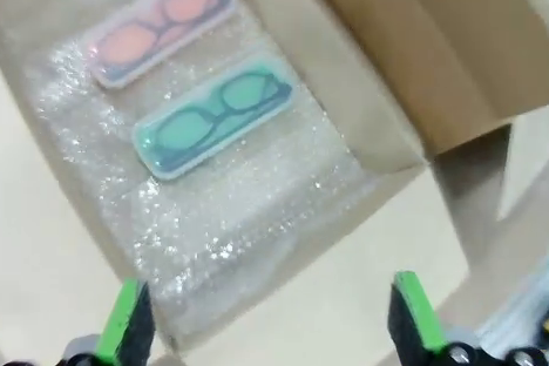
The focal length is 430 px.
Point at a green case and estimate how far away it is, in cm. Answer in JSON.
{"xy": [215, 115], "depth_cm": 39.0}
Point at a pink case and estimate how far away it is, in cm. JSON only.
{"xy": [162, 24], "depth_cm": 41.4}
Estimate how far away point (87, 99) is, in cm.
39.1
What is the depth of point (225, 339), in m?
0.28
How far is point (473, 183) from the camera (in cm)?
46.3
